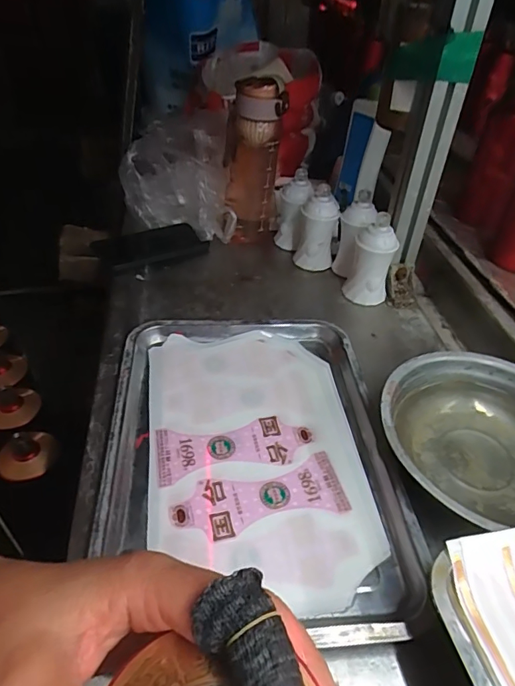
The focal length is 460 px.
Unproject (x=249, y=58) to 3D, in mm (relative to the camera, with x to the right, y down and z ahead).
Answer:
(-15, -577, 931)

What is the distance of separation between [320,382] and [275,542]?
18.7 centimetres

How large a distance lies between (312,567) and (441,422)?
0.205m

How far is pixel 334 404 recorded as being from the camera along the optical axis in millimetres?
490

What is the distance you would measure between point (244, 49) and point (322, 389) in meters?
0.837

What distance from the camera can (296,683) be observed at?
143 millimetres

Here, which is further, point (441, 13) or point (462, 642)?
point (441, 13)

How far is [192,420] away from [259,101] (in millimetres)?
436

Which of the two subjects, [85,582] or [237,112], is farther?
[237,112]

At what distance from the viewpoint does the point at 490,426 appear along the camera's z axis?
0.468 meters

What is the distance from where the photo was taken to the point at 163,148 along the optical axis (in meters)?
0.747

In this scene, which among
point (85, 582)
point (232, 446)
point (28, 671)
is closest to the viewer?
point (28, 671)

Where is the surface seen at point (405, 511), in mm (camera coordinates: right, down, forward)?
(123, 140, 382)

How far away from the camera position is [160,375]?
1.654ft

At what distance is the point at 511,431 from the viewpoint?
46.0 centimetres

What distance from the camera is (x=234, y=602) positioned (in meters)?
0.155

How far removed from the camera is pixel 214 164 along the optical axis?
2.470 ft

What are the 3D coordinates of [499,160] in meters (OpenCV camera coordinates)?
(0.378, -0.286, 0.719)

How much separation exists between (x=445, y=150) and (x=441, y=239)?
0.585 ft

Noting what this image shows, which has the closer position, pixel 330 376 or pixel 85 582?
pixel 85 582

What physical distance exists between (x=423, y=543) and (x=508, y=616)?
0.075m

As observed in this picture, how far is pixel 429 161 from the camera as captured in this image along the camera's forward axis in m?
0.554

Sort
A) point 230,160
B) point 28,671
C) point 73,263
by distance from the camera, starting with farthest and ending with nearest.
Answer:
1. point 73,263
2. point 230,160
3. point 28,671
